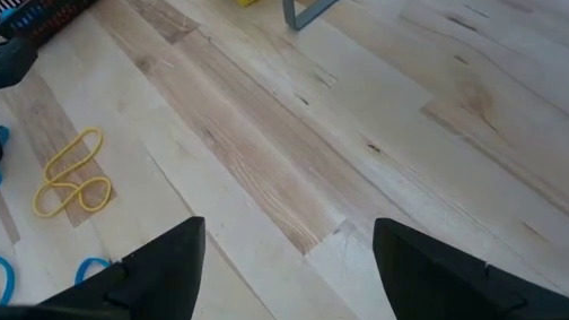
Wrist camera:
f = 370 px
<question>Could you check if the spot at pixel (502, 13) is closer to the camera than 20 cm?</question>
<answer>No.</answer>
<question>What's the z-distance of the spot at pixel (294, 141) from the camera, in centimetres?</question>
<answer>31.8 cm.</answer>
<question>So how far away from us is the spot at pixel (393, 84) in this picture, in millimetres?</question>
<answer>334 mm.</answer>
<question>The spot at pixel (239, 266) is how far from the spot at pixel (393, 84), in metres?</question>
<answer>0.205 m.</answer>
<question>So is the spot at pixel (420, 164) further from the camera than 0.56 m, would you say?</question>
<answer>No.</answer>
